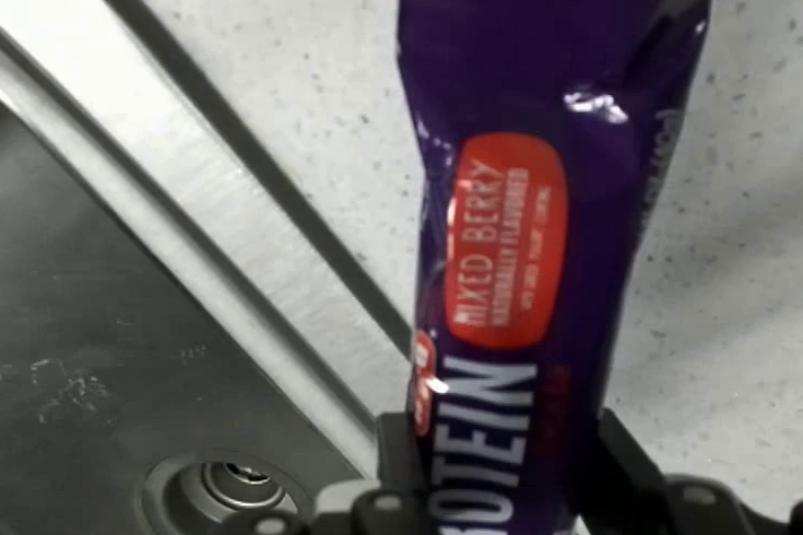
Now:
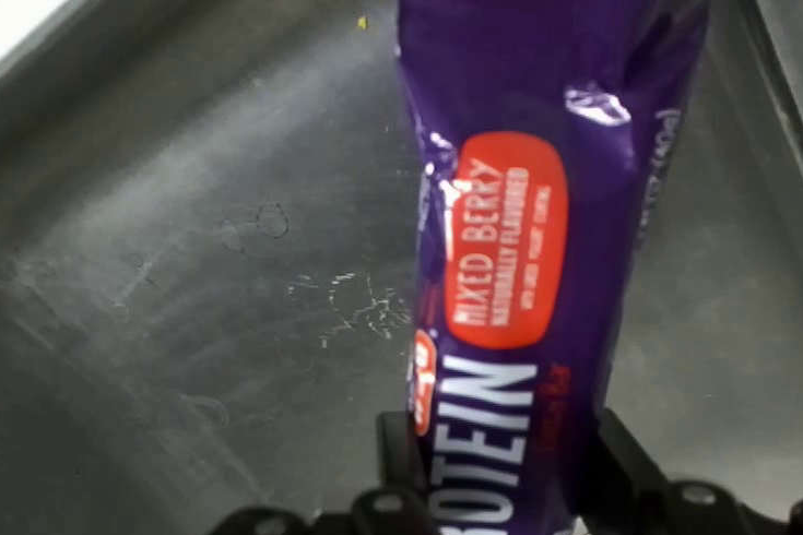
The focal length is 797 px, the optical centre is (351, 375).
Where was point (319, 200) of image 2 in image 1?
[0, 303]
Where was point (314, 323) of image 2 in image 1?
[27, 403]
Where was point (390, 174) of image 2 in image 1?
[51, 279]
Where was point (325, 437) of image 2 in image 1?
[66, 496]
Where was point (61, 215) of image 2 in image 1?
out of view
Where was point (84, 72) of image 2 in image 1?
out of view
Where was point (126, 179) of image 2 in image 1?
out of view
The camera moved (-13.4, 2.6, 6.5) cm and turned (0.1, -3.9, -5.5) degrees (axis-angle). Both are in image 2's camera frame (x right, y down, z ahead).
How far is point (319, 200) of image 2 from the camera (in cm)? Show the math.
Same point in image 1: (0, 303)
Lens distortion: small
Corrected for the turn = (0, 303) rotated by (-0.1, 3.9, 5.5) degrees = (71, 276)
Shift in x = 71 - 319 = -248 px
Pixels from centre = 71 - 351 = -280 px
Depth = (focal length * move right - pixels from centre * move ahead) / shift = (797 * (-13.4) - (-280) * 6.5) / (-248) = (-10679.8 - (-1820)) / (-248) = -8859.8 / (-248) = 35.7 cm
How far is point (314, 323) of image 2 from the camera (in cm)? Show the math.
Same point in image 1: (27, 403)
Lens distortion: small
Corrected for the turn = (27, 403) rotated by (-0.1, 3.9, 5.5) degrees = (87, 376)
Shift in x = 87 - 314 = -227 px
Pixels from centre = 87 - 351 = -264 px
Depth = (focal length * move right - pixels from centre * move ahead) / shift = (797 * (-13.4) - (-264) * 6.5) / (-227) = (-10679.8 - (-1716)) / (-227) = -8963.8 / (-227) = 39.5 cm
